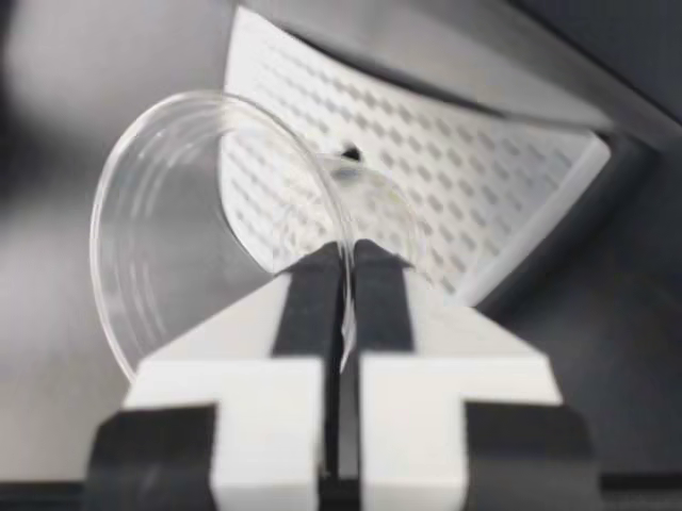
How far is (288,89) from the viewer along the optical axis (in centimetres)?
28.9

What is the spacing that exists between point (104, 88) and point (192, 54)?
0.274ft

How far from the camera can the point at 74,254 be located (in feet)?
1.417

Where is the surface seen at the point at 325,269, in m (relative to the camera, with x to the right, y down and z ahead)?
(-0.002, 0.001, 0.103)

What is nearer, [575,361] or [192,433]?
[192,433]

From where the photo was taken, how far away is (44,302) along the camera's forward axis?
0.450m

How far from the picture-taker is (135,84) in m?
0.406

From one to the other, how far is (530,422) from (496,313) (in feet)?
0.597

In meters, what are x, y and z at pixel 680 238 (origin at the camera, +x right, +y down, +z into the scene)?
(0.107, -0.008, 0.211)

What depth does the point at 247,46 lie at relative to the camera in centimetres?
30.7

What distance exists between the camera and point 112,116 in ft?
1.373

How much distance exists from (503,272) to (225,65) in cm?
20.5

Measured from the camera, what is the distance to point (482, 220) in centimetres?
23.0

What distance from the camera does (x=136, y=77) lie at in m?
0.406

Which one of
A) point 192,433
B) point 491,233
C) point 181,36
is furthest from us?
point 181,36

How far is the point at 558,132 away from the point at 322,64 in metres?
0.107

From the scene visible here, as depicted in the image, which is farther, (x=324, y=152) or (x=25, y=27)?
(x=25, y=27)

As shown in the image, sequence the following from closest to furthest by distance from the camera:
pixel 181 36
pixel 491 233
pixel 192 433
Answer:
pixel 192 433, pixel 491 233, pixel 181 36

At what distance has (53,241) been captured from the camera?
44.9 centimetres

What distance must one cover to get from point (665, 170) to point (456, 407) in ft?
0.598

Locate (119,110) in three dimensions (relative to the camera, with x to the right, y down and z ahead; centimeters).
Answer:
(-13.3, -9.5, 41.4)

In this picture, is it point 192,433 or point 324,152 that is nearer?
point 192,433

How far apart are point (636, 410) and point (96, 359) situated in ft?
1.009
